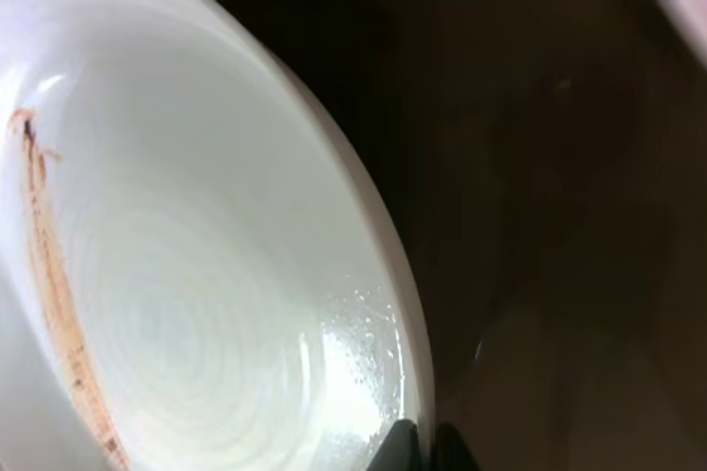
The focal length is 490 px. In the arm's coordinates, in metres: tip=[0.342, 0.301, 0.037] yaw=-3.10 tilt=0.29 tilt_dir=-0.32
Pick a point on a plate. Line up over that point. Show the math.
Plate: at (190, 358)
Going straight down, the gripper lands at: (465, 348)
Offset right in the picture ≈ -0.082 m
Offset up in the picture ≈ -0.010 m
Picture right, in the arm's axes = (cos(yaw), sin(yaw)) = (cos(-3.10), sin(-3.10)) = (-0.999, -0.042)
Picture up, in the arm's axes = (-sin(yaw), cos(yaw)) = (0.042, -0.999)
Move = offset right × picture right + offset up × picture up = -0.082 × (-0.999, -0.042) + (-0.010) × (0.042, -0.999) = (0.081, 0.013) m
Goal = tip + move = (0.342, 0.301) + (0.081, 0.013) = (0.423, 0.314) m
Distance to move = √(0.081² + 0.013²) = 0.082 m
Lined up before moving (within 0.02 m)? 0.082 ≥ 0.02, so no
